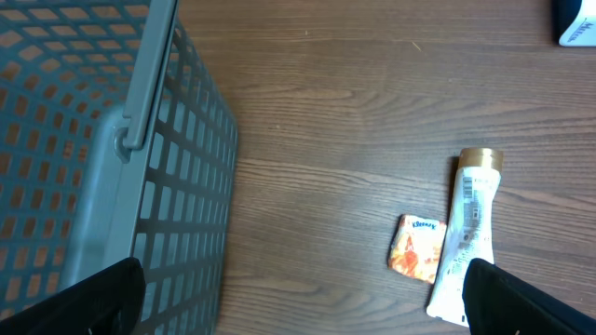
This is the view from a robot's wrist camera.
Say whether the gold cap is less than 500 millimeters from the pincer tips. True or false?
True
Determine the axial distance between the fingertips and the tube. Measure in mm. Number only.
212
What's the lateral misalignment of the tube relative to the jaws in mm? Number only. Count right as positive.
200
